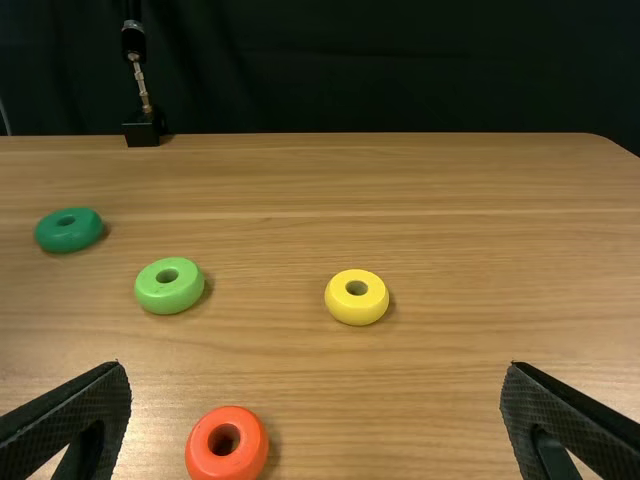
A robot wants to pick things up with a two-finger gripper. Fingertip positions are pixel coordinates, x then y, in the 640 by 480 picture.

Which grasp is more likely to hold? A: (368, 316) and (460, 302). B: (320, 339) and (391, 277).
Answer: B

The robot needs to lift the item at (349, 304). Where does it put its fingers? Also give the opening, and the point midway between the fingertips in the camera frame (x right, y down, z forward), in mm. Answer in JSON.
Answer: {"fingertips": [[312, 299], [400, 308]], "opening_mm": 69, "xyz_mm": [33, 49, 304]}

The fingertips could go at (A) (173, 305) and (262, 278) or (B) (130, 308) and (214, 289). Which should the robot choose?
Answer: B

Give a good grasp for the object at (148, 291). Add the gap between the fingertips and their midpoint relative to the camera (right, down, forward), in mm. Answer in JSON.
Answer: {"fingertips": [[124, 306], [216, 278]], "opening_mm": 73, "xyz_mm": [-114, 41, 315]}

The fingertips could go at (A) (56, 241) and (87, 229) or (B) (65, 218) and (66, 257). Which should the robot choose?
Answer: B

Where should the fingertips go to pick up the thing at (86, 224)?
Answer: [[25, 250], [113, 221]]

